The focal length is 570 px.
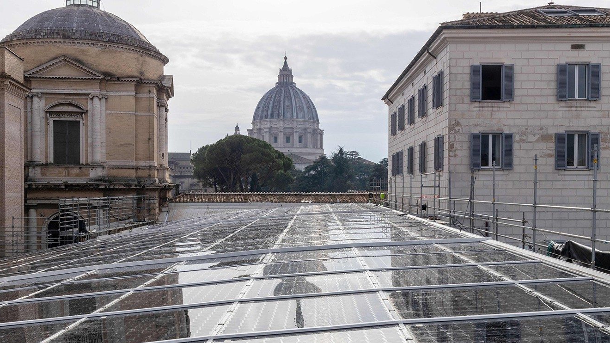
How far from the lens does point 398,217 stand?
65.1 feet

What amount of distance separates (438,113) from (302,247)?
13.0 meters

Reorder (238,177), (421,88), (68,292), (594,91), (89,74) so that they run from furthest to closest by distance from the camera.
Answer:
1. (238,177)
2. (89,74)
3. (421,88)
4. (594,91)
5. (68,292)

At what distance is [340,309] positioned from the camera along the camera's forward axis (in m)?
5.65

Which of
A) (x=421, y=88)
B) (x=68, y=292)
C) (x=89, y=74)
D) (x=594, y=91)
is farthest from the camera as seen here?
(x=89, y=74)

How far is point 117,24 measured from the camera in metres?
39.3

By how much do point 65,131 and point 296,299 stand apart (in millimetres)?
34862

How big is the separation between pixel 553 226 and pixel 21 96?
26.2 metres

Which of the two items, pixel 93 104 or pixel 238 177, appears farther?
pixel 238 177

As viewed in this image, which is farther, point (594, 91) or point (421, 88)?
point (421, 88)

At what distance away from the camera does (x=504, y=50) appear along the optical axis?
20394 mm

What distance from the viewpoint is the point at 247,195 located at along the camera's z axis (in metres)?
41.6

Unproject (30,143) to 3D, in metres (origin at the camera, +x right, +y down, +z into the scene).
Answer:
(-17.20, -1.75, 36.38)

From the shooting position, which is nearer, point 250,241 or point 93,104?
point 250,241

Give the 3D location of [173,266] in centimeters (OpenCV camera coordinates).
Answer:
(-211, 152, 923)

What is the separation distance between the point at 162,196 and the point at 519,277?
33.7m

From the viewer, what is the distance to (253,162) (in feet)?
227

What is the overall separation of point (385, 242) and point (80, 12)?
3502 centimetres

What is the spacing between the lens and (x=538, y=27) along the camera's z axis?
19997 mm

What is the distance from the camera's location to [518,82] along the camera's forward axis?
20.4 meters

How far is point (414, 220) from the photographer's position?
17.4 metres

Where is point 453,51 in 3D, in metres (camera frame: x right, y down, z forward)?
(5.25, -4.25, 20.30)

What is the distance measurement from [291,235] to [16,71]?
23541 millimetres
